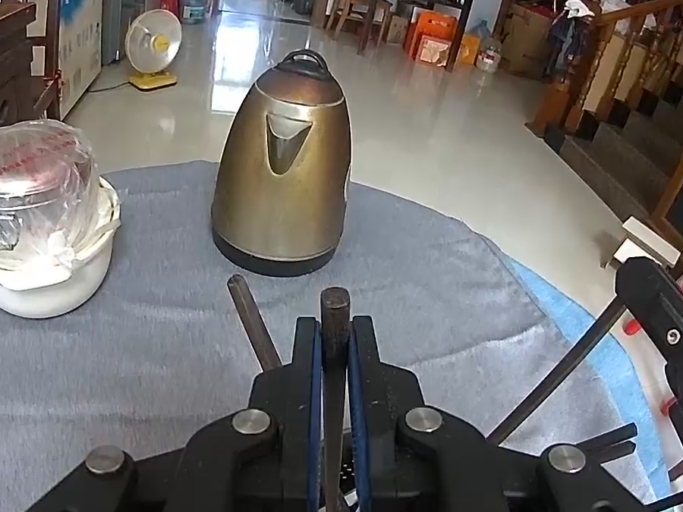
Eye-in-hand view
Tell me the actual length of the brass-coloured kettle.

24.3 centimetres

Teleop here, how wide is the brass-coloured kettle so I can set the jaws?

13.5 centimetres

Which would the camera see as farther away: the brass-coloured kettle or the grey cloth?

The brass-coloured kettle

